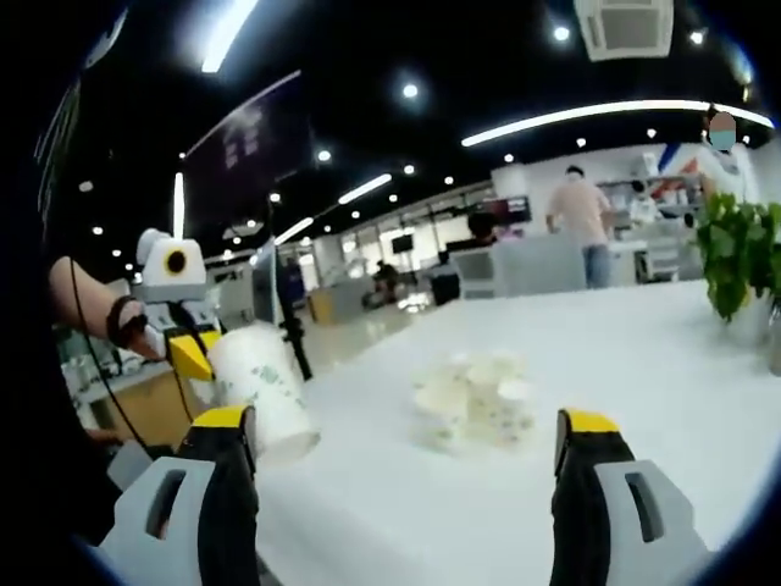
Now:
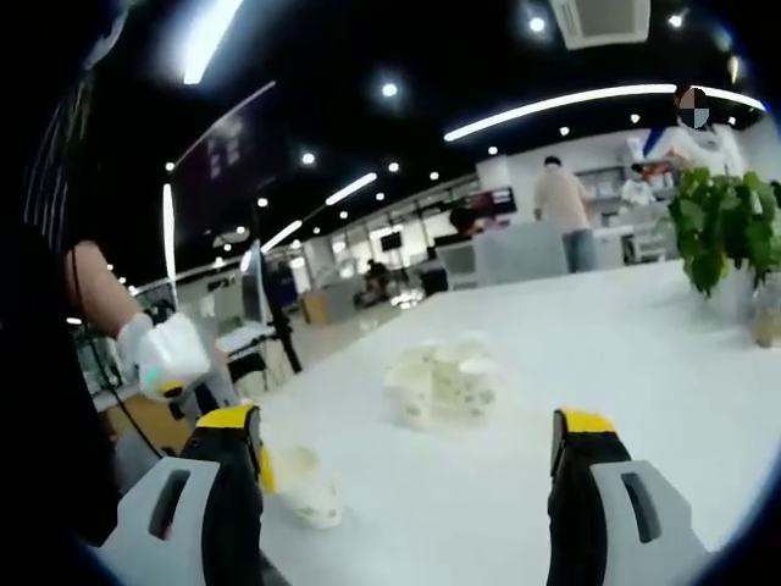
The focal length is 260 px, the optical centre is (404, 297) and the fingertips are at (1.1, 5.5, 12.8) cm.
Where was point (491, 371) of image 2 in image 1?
[533, 396]
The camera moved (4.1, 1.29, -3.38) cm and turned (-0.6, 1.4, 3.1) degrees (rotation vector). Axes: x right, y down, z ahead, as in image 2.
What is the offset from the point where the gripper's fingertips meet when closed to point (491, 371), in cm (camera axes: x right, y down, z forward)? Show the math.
Match in image 1: (533, 396)
Lens distortion: too large to triangulate
Depth by eye ≈ 30.3 cm
Right of the camera ≈ 10.9 cm
Down from the camera ≈ 9.3 cm
Offset = (right, down, depth) - fingertips = (10.9, 9.3, 30.3) - (1.1, 5.5, 12.8) = (9.8, 3.8, 17.5) cm
Between the fingers? no
